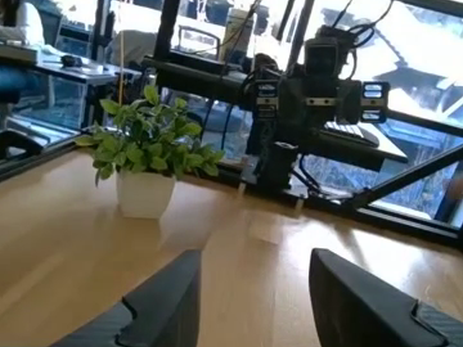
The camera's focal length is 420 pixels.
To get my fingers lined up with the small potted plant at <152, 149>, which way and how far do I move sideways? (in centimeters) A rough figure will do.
Left by 9 cm.
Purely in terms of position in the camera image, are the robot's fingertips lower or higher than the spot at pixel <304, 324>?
Higher.
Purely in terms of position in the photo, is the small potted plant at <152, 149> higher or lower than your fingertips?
Higher.
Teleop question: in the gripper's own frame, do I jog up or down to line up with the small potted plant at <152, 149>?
Down.
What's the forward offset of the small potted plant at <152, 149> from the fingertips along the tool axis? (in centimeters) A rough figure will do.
Around 40 cm.
